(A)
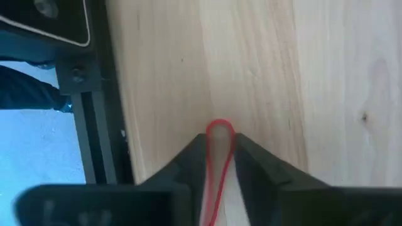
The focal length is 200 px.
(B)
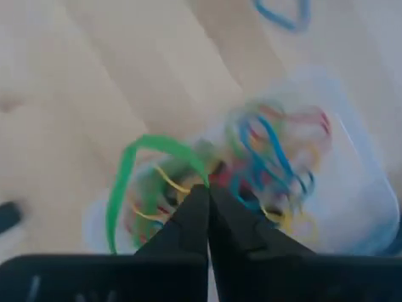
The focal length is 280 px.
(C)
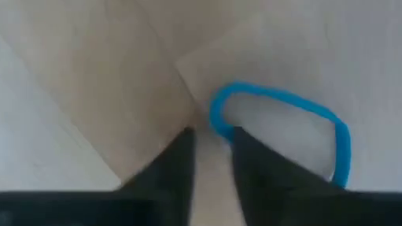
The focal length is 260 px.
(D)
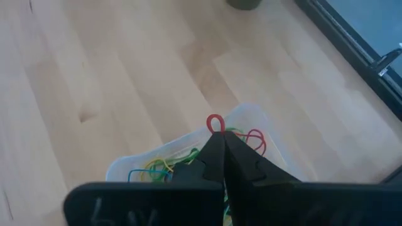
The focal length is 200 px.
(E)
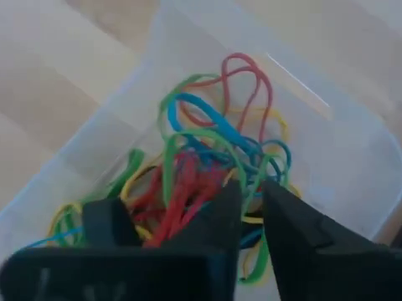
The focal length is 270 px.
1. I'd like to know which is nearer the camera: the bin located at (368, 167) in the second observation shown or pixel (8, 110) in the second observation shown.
pixel (8, 110) in the second observation shown
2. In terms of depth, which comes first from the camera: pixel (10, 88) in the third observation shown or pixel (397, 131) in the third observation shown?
pixel (10, 88) in the third observation shown
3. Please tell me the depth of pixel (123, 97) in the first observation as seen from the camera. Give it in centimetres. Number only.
8.9
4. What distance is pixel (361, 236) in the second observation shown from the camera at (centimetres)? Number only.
31.0
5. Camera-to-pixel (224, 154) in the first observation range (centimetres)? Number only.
8.8
